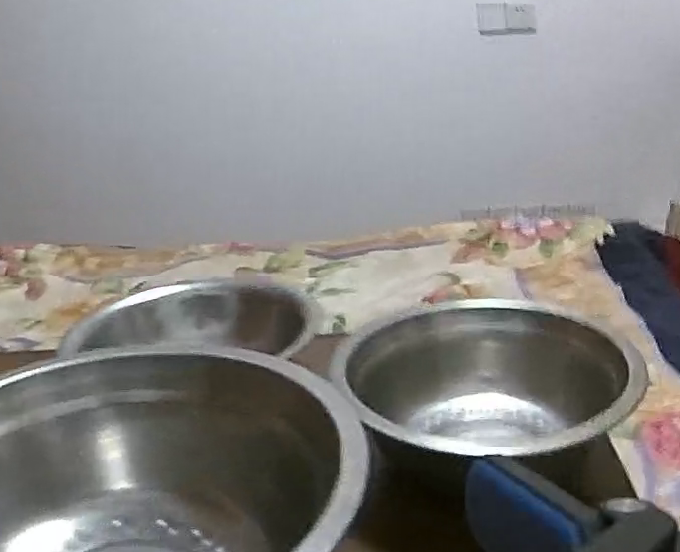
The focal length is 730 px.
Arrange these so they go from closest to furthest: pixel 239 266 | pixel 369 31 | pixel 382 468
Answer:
pixel 382 468, pixel 239 266, pixel 369 31

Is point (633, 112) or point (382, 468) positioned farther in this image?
point (633, 112)

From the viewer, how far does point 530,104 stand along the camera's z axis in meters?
2.051

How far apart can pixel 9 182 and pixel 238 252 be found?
113.0cm

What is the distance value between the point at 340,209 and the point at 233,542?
195.7 cm

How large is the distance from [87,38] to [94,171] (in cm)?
41.4

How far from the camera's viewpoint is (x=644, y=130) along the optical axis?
205.4cm

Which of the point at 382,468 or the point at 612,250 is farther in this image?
the point at 612,250

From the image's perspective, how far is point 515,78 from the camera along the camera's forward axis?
6.658 ft

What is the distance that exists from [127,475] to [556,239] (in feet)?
3.872

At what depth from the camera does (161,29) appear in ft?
6.585

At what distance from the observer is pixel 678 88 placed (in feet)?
6.569

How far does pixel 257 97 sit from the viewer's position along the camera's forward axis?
207.0cm

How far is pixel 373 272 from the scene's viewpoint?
1.292 meters

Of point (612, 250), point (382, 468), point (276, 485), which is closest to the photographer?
point (276, 485)

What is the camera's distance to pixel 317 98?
2067 millimetres

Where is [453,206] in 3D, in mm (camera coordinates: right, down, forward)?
(338, -205, 2157)

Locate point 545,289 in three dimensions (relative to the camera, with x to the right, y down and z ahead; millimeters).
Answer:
(328, 21, 1144)

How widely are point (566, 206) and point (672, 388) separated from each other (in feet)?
4.552

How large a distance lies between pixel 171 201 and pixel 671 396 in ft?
5.506

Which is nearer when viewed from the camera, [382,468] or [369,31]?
[382,468]

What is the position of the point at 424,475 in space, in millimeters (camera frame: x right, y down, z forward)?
(32, 72, 258)

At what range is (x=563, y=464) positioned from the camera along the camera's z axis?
0.239 metres
